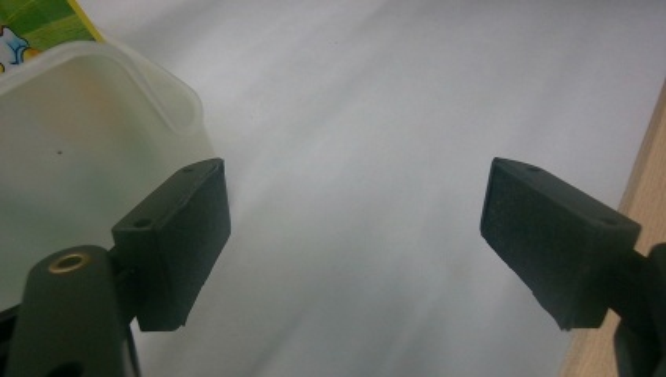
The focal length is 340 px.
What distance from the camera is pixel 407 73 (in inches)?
7.90

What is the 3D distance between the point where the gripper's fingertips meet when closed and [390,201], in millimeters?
48

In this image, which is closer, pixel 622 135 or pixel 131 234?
pixel 131 234

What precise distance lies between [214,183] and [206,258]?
0.067ft

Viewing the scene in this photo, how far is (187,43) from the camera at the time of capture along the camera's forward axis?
24.0 centimetres

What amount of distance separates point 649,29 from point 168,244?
11.14 inches

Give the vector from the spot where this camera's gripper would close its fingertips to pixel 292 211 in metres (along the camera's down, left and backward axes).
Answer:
(0.015, 0.023, -0.044)

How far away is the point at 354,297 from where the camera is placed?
0.127 m

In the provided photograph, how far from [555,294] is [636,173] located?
11.2 cm

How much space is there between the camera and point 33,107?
70mm

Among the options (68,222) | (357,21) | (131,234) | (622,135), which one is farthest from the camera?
(357,21)

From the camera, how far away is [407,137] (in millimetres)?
171

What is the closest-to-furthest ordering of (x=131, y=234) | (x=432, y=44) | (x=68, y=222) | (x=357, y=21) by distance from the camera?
(x=131, y=234)
(x=68, y=222)
(x=432, y=44)
(x=357, y=21)

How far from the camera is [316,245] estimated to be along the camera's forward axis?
141mm

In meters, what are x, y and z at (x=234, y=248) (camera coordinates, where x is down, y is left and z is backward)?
(0.025, 0.041, -0.143)

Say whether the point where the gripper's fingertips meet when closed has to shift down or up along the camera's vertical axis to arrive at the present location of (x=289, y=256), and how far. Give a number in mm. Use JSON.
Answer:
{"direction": "down", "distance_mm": 32}

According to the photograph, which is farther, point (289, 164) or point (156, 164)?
point (289, 164)

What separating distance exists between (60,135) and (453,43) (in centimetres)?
21.0

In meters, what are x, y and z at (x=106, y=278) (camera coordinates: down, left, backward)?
(0.016, 0.041, -0.061)

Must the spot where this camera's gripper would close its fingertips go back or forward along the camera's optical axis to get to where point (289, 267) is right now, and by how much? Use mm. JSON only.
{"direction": "forward", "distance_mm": 29}

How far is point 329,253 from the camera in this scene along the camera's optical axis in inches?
5.45

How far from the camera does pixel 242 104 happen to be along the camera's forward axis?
0.644 feet

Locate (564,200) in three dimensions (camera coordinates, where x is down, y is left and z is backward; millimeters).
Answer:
(3, -52, -76)

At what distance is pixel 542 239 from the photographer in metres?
0.080

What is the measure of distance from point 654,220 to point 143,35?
32.0 cm

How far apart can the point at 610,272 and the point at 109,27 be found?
33.6cm

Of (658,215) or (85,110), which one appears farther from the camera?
(658,215)
